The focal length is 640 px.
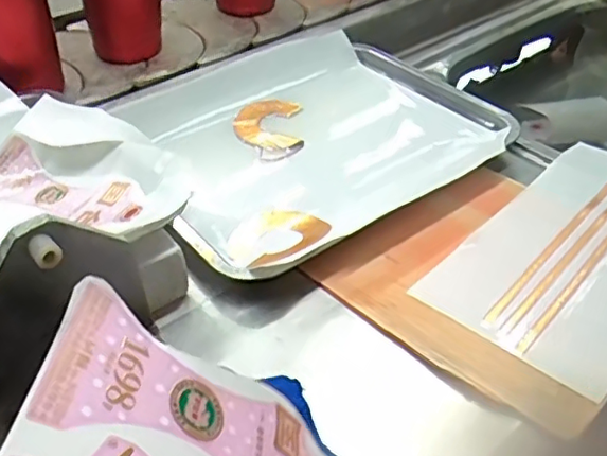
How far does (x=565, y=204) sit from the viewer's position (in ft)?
1.836

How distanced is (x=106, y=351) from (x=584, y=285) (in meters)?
0.368

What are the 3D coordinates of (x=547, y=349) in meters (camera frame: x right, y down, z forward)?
(0.163, 0.081, 0.432)

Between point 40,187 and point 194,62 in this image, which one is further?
point 194,62

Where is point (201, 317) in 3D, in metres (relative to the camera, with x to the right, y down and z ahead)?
(-0.077, 0.068, 0.482)

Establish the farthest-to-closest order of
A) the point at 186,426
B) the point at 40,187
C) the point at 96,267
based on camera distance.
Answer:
1. the point at 40,187
2. the point at 96,267
3. the point at 186,426

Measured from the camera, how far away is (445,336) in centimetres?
44.7

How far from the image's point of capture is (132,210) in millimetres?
465

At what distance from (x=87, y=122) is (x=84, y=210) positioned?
10.7 cm

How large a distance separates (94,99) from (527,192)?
43.4cm

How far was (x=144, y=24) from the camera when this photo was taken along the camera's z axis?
0.714 metres

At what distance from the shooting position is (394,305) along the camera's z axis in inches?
18.55

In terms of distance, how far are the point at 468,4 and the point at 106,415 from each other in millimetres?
938

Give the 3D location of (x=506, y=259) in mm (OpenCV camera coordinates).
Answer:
(160, 25, 507)

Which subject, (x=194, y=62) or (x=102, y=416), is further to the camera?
(x=194, y=62)

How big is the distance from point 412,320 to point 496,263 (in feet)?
0.302

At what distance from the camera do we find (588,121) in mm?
767

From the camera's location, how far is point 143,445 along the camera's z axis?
229mm

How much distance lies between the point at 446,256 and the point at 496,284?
0.047 meters

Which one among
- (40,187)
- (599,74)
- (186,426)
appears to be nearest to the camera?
(186,426)

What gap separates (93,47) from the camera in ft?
2.398

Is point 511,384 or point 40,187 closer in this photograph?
point 511,384

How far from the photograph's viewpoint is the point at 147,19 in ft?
2.339
